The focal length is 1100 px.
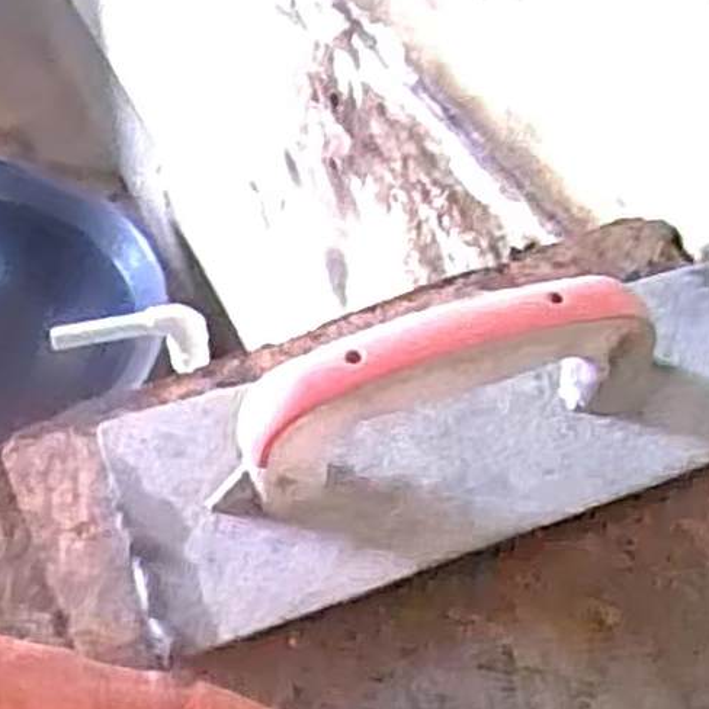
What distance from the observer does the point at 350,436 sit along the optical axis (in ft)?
1.387

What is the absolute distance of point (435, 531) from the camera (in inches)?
15.74

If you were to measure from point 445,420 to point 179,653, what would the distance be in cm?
13.9

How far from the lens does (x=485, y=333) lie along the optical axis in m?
0.389

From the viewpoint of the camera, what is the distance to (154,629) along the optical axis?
37.1 cm

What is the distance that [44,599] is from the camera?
0.386 m

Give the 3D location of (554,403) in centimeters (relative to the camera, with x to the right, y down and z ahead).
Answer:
(7.9, 1.9, 43.8)

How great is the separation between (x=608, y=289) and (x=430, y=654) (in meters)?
0.146

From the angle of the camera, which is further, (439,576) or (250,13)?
(250,13)

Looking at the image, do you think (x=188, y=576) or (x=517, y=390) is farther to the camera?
(x=517, y=390)

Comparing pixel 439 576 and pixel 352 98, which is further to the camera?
pixel 352 98

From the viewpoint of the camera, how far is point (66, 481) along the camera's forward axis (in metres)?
0.422

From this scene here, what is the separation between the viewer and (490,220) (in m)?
0.694

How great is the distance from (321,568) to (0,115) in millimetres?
1957

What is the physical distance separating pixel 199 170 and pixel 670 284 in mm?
1098

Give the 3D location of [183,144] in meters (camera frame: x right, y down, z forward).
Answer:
(-0.233, -0.287, 1.498)

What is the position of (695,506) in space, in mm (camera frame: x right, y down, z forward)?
(126, 56, 413)

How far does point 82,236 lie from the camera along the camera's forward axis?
1.590 m

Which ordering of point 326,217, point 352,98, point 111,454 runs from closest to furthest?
point 111,454, point 352,98, point 326,217

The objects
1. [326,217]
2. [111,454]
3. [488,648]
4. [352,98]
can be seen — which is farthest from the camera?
[326,217]

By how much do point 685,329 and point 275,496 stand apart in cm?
19.3

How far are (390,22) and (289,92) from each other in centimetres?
24.8

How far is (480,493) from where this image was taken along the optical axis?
41.1 cm
